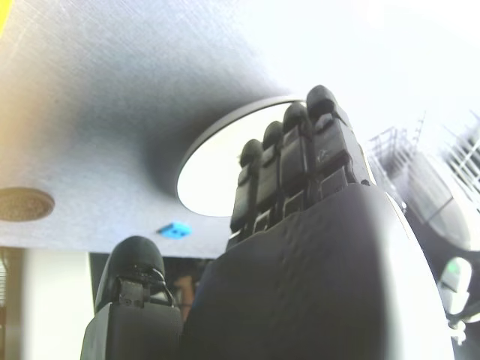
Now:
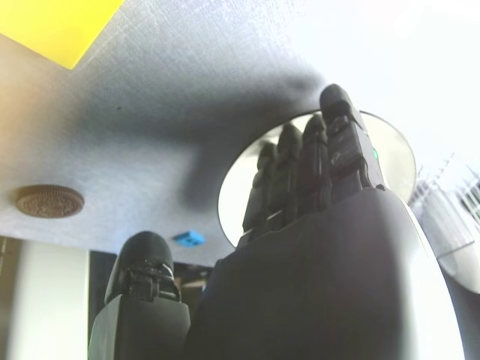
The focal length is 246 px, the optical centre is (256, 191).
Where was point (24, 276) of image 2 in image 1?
[29, 288]
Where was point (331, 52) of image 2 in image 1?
[258, 15]
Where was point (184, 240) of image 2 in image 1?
[169, 232]
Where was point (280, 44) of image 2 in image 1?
[200, 14]
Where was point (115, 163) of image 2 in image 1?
[73, 159]
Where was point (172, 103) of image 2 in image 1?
[108, 88]
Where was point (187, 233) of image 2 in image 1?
[171, 225]
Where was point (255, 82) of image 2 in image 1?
[187, 57]
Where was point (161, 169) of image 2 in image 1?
[121, 159]
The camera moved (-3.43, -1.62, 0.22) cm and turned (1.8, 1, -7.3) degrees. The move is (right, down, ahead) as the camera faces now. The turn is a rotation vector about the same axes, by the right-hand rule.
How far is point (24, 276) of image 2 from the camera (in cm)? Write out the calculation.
Same point in image 1: (29, 288)
Lens distortion: too large to triangulate
Depth: about 46.3 cm
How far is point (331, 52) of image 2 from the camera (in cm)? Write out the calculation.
Same point in image 1: (258, 15)
Lens distortion: small
Corrected for the turn = (258, 15) rotated by (-1.8, -1, 7.3) degrees = (275, 28)
Parallax in x = 275 - 331 = -56 px
Pixels from centre = 275 - 256 = 19 px
Depth = (focal length * move right - pixels from centre * move ahead) / parallax = (246 * (-3.43) - 19 * 0.22) / (-56) = (-843.78 - 4.18) / (-56) = -847.96 / (-56) = 15.1 cm
